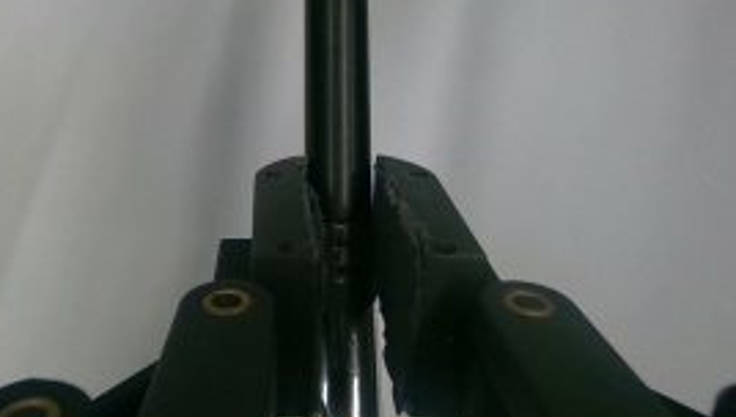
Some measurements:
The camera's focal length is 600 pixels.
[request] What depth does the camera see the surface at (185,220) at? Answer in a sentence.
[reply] The z-distance from the camera to the surface at (185,220) is 7.5 in.
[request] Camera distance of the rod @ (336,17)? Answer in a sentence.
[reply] In this image, the depth of the rod @ (336,17) is roughly 3.5 in.
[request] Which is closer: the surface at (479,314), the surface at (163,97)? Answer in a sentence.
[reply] In the depth comparison of the surface at (479,314) and the surface at (163,97), the closer one is the surface at (479,314).
